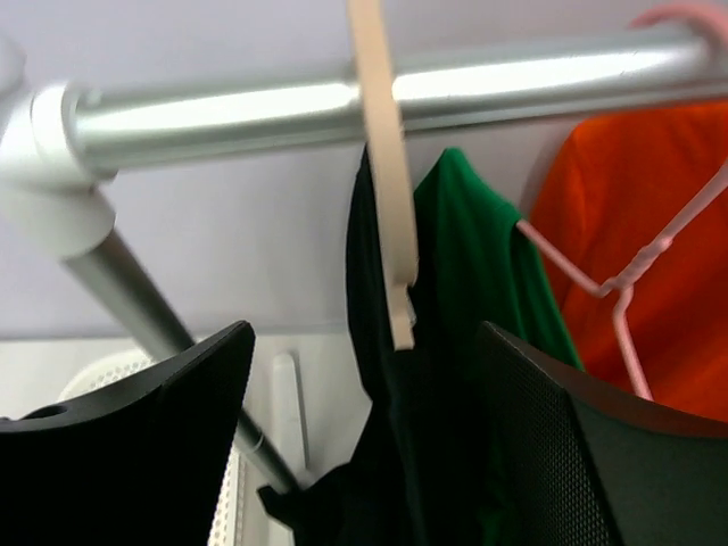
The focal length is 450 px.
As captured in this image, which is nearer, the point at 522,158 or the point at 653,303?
the point at 653,303

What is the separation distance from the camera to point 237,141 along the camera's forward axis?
0.347 ft

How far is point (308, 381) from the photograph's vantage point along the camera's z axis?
23.95 inches

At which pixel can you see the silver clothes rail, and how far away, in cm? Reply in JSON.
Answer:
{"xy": [341, 102], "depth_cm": 10.4}

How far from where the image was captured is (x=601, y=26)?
0.314 metres

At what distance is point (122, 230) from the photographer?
0.503m

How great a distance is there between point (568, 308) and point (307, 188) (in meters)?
0.283

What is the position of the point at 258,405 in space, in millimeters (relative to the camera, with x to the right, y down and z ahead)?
(-147, 172, 590)

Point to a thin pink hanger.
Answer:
(619, 284)

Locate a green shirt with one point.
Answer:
(478, 263)

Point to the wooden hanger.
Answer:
[383, 171]

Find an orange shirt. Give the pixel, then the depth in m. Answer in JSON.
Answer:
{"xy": [688, 307], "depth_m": 0.316}

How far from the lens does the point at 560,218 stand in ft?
1.322

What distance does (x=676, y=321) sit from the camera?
0.329 meters

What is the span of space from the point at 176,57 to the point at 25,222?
0.902ft

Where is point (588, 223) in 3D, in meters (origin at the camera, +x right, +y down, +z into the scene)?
(0.187, -0.045, 0.377)

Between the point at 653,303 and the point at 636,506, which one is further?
the point at 653,303

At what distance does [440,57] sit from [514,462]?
0.100m

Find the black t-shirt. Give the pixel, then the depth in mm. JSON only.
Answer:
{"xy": [375, 478], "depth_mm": 417}

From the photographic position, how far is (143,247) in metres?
0.527

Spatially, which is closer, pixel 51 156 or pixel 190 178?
pixel 51 156

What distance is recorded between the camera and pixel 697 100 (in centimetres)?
10.9
